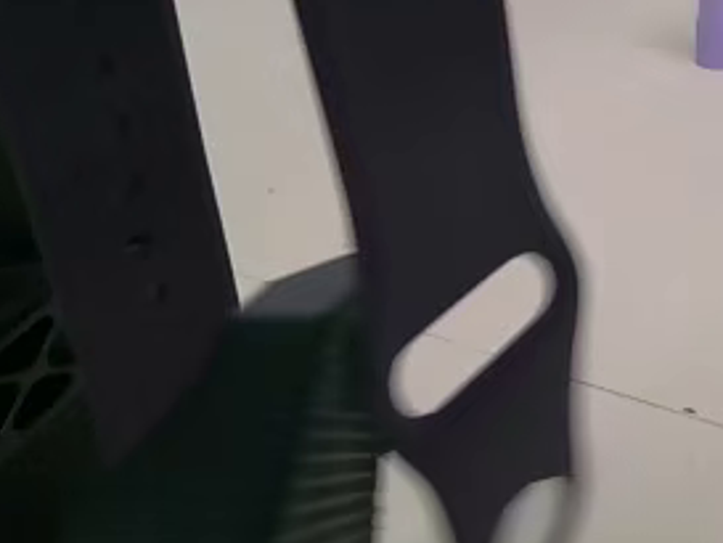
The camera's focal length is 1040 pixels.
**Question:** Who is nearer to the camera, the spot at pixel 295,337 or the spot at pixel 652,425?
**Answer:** The spot at pixel 295,337.

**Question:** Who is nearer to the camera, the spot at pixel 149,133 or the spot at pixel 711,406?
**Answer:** The spot at pixel 149,133.

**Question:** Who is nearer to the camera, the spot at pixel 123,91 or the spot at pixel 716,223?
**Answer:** The spot at pixel 123,91.

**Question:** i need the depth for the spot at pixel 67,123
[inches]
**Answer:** ~3.8 inches.

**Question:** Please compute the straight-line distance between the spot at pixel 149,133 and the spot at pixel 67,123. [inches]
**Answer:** ~0.3 inches.

